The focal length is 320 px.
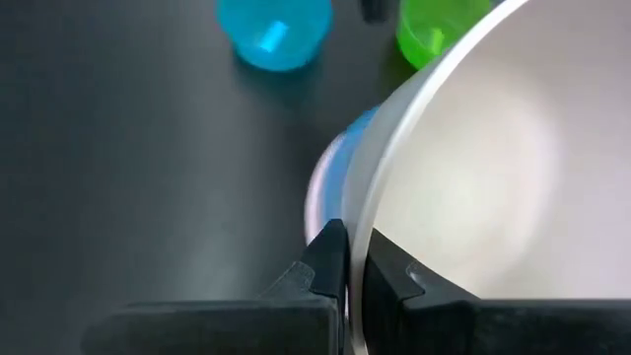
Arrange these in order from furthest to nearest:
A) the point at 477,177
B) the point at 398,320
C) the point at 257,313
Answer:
the point at 477,177 → the point at 398,320 → the point at 257,313

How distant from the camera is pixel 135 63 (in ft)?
1.072

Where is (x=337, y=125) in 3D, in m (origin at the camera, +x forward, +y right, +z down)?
(0.333, 0.020, -0.056)

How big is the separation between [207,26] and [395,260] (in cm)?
35.9

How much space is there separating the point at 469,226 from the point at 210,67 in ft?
0.980

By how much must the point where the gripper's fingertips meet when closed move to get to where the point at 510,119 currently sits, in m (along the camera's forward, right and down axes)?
(0.022, 0.070, -0.044)

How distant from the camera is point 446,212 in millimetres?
137

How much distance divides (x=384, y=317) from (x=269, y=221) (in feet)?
0.783

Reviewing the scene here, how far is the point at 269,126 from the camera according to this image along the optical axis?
324mm

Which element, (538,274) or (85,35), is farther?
(85,35)

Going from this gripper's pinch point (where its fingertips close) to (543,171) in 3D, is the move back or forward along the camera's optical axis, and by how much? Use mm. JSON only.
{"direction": "forward", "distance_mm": 32}

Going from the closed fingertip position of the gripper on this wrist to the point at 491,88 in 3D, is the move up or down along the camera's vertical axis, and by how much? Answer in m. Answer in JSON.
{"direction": "up", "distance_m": 0.055}

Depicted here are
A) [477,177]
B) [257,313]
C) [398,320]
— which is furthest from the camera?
[477,177]

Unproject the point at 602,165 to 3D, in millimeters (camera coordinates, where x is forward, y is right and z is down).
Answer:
(137, 124, -6)

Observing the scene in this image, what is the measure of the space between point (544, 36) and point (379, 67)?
0.258 meters

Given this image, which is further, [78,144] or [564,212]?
[78,144]

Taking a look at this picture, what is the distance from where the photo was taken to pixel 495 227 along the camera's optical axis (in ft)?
0.479

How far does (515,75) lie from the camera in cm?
12.1

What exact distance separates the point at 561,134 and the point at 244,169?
0.248 m

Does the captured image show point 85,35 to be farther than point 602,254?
Yes

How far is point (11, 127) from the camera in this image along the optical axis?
0.974ft

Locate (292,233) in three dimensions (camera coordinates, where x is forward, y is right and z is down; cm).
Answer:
(29.8, -2.4, 5.0)

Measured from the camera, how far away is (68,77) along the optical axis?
1.035ft

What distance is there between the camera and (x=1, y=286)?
262mm

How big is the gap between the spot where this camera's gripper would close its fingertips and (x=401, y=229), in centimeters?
3.1

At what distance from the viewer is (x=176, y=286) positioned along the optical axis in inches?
10.86

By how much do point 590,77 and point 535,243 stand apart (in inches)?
2.90
